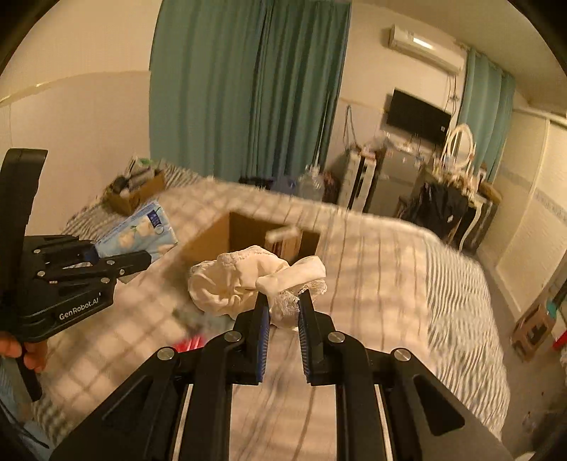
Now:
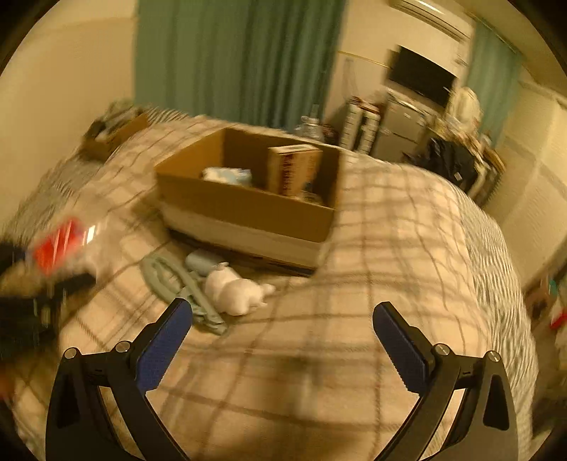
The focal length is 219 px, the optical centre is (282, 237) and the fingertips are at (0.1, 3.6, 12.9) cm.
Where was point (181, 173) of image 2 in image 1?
[198, 256]
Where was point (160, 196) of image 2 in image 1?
[183, 264]
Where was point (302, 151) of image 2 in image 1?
[288, 238]
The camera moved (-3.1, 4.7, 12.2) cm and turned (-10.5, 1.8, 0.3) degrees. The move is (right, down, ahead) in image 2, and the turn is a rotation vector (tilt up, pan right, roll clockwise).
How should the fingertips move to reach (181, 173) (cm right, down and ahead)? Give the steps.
Match in image 1: (198, 256)
Lens distortion: too large to triangulate
Estimated depth ≈ 27.8 cm
Right of the camera ≈ -14.5 cm
Down from the camera ≈ -9.0 cm
From the fingertips = (right, down, depth) − fingertips = (-14.5, -9.0, 27.8) − (0.1, 3.6, 12.9) = (-14.6, -12.6, 14.9) cm
Between the fingers? no
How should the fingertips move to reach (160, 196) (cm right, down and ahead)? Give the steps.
Match in image 1: (183, 264)
Lens distortion: too large to triangulate
Estimated depth ≈ 23.8 cm
Right of the camera ≈ -15.2 cm
Down from the camera ≈ -5.1 cm
From the fingertips = (right, down, depth) − fingertips = (-15.2, -5.1, 23.8) − (0.1, 3.6, 12.9) = (-15.3, -8.7, 10.9) cm
Between the fingers? no
